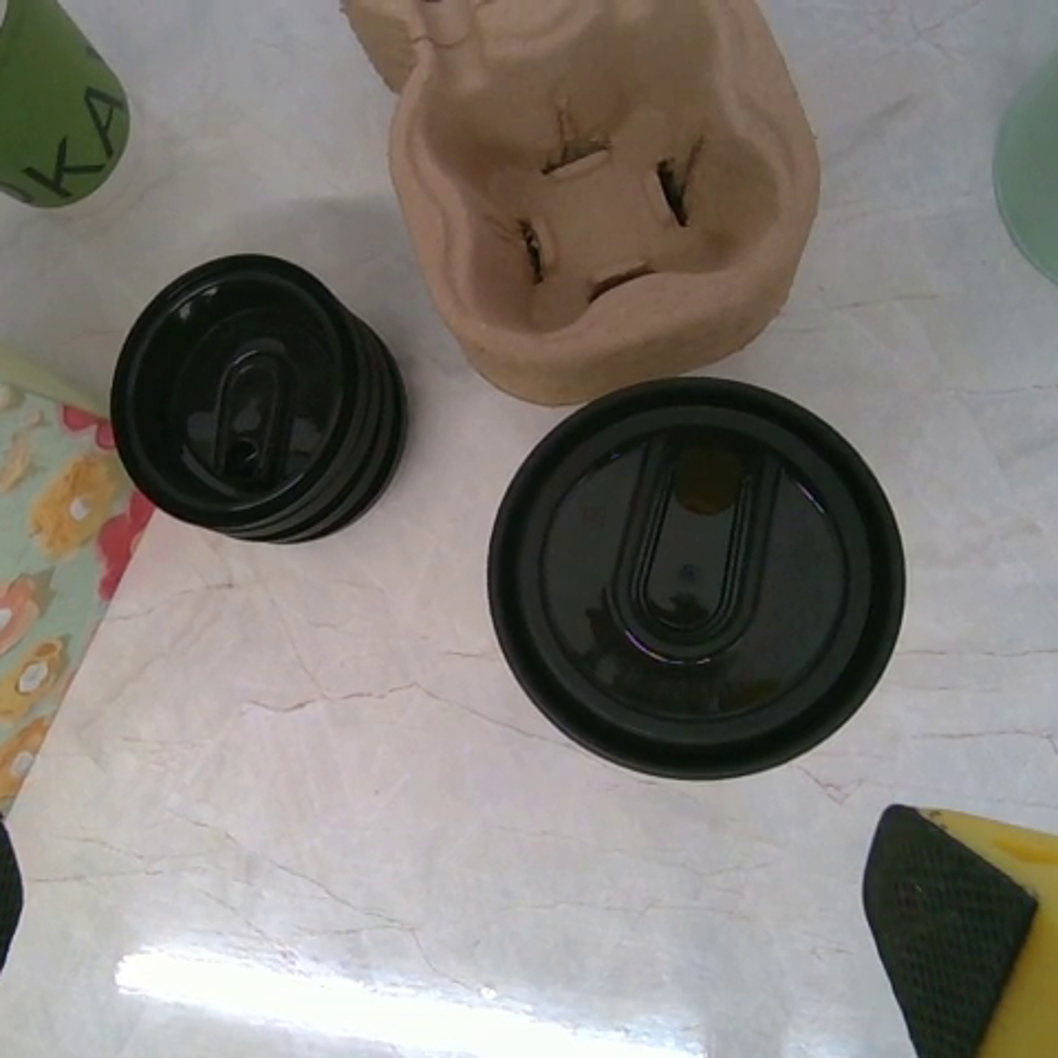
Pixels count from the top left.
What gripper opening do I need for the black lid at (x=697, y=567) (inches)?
3.4 inches.
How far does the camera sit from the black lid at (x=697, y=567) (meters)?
0.181 meters.
